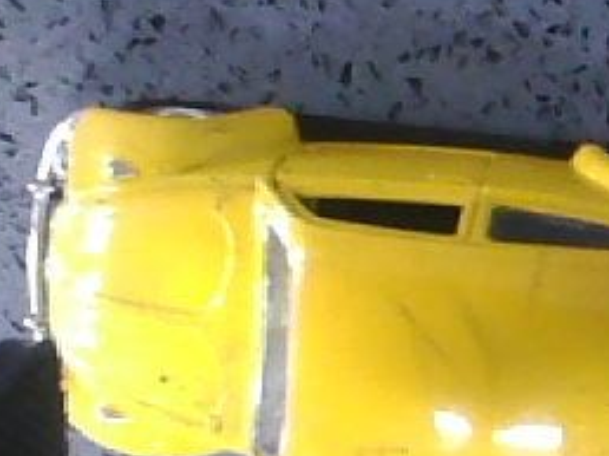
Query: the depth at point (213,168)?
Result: 15.0 centimetres
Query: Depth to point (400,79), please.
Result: 16.3 centimetres
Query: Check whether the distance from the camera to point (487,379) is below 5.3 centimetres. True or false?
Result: false
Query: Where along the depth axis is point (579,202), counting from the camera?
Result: 13.9 centimetres
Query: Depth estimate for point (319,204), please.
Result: 14.0 centimetres
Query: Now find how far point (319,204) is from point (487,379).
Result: 2.9 centimetres
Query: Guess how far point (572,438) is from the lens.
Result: 13.2 centimetres
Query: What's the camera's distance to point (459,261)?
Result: 13.2 centimetres
